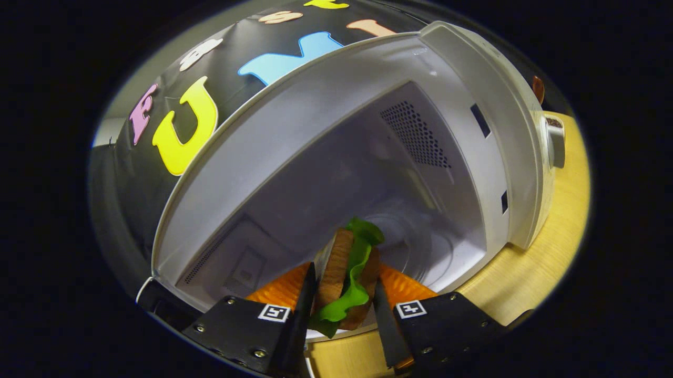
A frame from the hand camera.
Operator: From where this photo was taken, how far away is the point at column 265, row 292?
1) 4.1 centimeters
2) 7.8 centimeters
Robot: 2)
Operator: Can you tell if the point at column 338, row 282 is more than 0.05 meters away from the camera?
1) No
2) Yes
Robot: 2)
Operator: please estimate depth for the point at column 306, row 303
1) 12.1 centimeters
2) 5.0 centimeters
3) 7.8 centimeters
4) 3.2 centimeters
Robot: 3)
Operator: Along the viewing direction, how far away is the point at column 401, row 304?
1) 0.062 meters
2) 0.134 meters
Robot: 1)
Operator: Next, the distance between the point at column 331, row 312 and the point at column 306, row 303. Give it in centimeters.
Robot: 1.6 centimeters.
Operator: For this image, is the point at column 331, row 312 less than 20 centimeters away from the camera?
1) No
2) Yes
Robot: 2)
